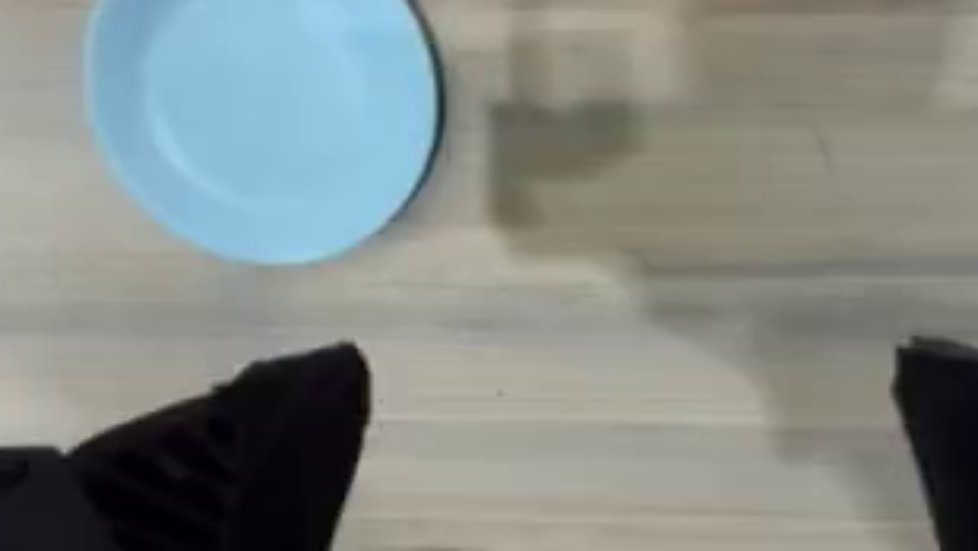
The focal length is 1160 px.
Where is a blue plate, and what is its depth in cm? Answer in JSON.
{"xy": [261, 83], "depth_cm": 37.8}
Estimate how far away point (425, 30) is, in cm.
37.3
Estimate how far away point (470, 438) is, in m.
0.420
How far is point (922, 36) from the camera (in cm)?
37.3
